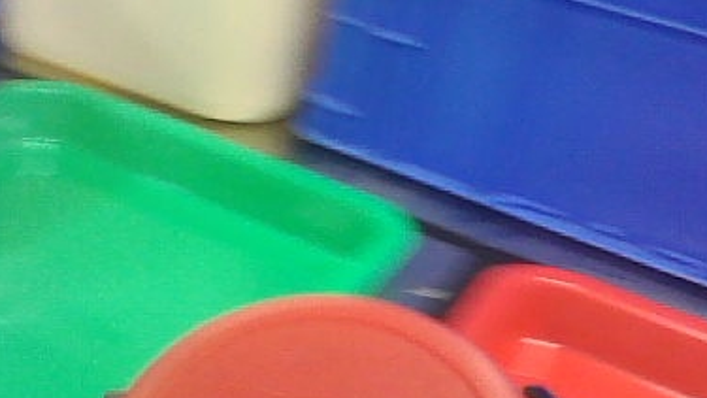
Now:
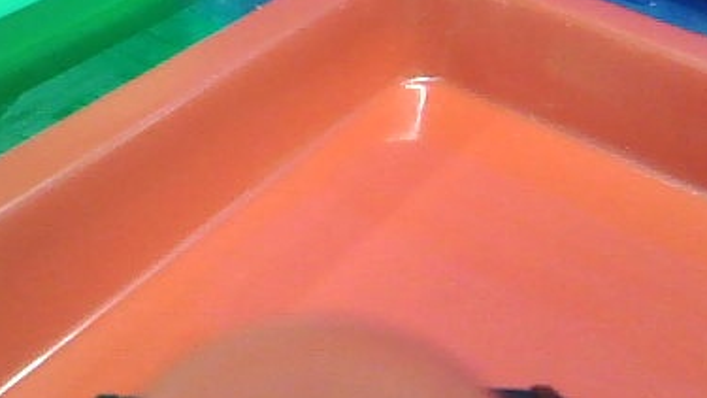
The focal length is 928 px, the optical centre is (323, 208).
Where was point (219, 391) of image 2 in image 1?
moved
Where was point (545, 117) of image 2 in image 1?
[623, 366]
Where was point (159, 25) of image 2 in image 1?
hidden
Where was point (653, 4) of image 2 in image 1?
[646, 283]
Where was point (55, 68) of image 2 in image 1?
hidden
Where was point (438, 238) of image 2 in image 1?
out of view
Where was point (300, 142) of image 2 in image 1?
hidden
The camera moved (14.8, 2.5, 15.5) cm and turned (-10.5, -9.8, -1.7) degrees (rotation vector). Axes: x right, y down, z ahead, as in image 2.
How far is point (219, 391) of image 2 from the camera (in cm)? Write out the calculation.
Same point in image 1: it moved, so can't triangulate
Estimated depth ≈ 8.5 cm
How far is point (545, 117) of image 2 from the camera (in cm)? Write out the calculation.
Same point in image 1: (623, 366)
Lens distortion: small
Corrected for the turn = (623, 366) rotated by (10.5, 9.8, 1.7) degrees = (802, 211)
Parallax in x = 802 - 545 = 257 px
Pixels from centre = 802 - 323 = 479 px
Depth = (focal length · move right - pixels from centre · move ahead) / parallax = (928 · 14.8 - 479 · 15.5) / 257 = (13734.4 - 7424.5) / 257 = 6309.9 / 257 = 24.6 cm
